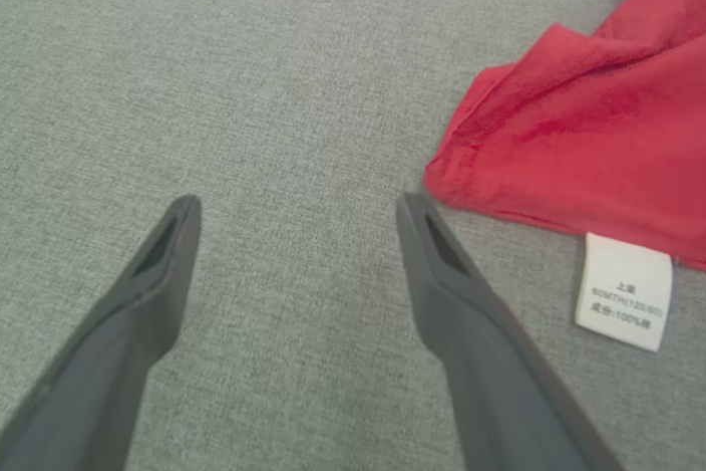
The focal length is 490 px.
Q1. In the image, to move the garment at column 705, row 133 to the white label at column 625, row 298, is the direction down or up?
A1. down

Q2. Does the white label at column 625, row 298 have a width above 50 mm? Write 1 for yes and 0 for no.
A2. 0

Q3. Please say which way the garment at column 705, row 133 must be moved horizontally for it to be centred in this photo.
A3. left

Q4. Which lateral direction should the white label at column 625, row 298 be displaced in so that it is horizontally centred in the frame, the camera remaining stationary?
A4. left

